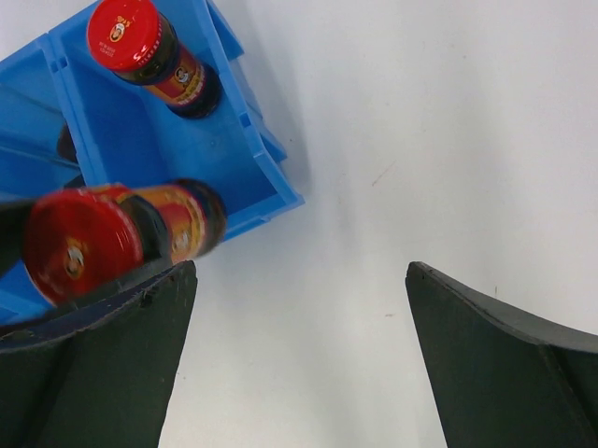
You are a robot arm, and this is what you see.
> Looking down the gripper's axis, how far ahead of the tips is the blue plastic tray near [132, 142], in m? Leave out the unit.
0.226
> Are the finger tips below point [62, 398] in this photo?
No
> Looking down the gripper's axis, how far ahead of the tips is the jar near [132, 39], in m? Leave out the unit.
0.216
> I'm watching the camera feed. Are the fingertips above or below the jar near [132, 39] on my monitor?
Below
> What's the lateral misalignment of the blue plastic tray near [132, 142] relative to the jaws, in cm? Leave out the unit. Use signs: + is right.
-17.7
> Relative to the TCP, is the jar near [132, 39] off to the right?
No
